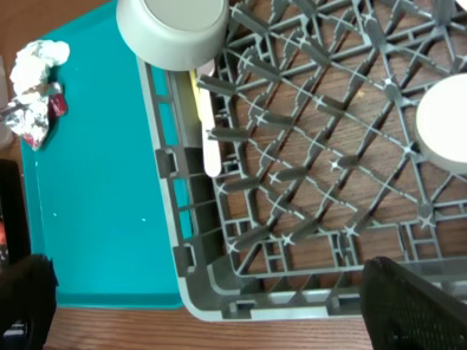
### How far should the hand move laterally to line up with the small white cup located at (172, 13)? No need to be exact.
Left 4 cm.

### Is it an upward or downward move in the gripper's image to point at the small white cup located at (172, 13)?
Up.

